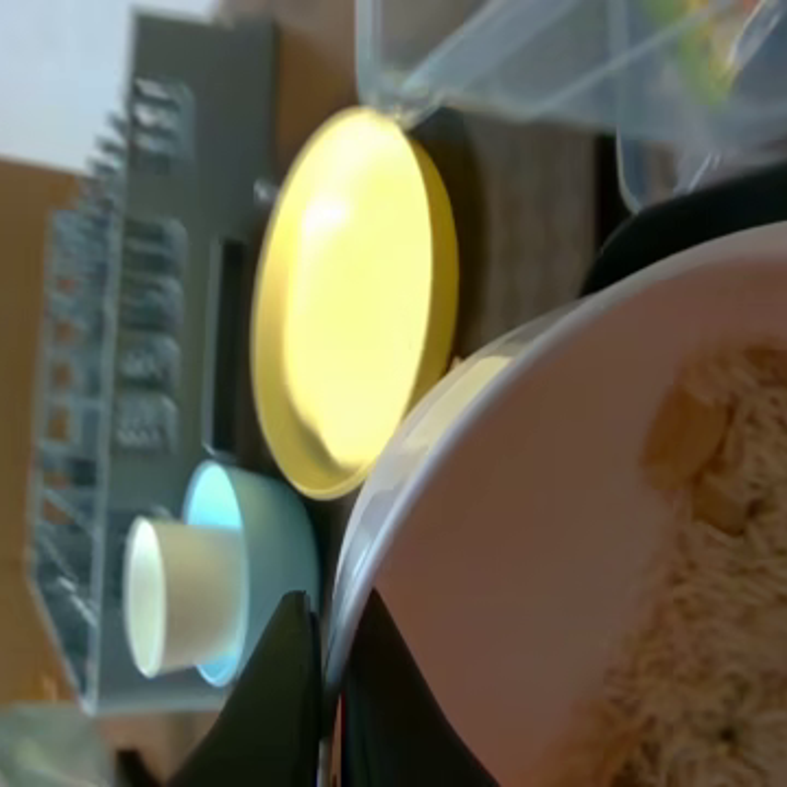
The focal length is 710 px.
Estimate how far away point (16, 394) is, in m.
1.042
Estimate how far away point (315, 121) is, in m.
0.431
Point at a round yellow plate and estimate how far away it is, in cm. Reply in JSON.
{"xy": [359, 269], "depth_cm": 35.6}
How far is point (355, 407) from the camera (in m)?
0.348
